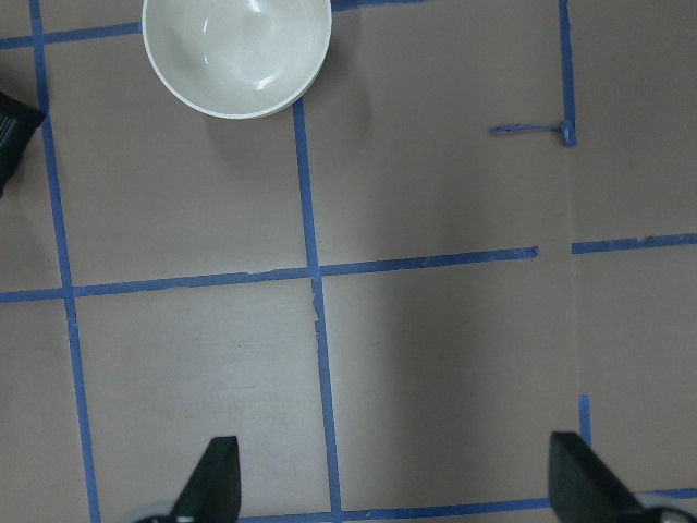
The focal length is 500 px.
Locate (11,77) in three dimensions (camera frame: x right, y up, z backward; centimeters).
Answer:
(-32.1, 17.6, -47.5)

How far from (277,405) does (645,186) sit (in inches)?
15.59

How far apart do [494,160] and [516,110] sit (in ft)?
0.159

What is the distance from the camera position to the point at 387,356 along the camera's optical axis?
47.7cm

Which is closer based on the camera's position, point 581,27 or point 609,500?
point 609,500

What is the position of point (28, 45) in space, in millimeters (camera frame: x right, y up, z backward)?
(-303, 205, -472)

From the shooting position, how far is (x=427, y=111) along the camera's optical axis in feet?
1.510

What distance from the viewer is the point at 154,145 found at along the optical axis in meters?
0.474

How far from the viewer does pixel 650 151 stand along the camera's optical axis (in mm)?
454

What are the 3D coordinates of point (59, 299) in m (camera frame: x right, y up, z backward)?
(-0.282, -0.034, -0.488)

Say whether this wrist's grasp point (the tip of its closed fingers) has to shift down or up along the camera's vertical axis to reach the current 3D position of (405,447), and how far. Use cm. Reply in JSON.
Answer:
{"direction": "down", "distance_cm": 11.8}

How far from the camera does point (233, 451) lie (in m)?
0.140

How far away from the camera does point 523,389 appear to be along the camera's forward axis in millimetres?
473

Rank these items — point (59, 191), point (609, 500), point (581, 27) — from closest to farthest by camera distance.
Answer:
point (609, 500) < point (581, 27) < point (59, 191)

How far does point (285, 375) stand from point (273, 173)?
0.191 metres

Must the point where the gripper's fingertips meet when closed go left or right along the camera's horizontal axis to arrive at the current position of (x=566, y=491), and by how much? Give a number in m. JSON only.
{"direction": "right", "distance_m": 0.044}

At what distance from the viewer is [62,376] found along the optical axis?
1.618 ft

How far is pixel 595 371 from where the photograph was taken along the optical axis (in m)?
0.469

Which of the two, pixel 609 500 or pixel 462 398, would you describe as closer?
pixel 609 500

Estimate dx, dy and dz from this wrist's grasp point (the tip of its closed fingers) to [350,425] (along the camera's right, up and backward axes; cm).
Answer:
(-1.4, -9.8, -32.3)

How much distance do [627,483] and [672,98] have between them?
35.7cm

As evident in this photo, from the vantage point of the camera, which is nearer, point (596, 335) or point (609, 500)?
point (609, 500)

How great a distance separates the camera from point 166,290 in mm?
483

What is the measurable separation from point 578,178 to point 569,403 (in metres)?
0.209

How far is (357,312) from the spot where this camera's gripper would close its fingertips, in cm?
31.6

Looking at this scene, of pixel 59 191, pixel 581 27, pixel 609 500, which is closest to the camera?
pixel 609 500

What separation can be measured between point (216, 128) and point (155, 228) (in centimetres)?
11.1
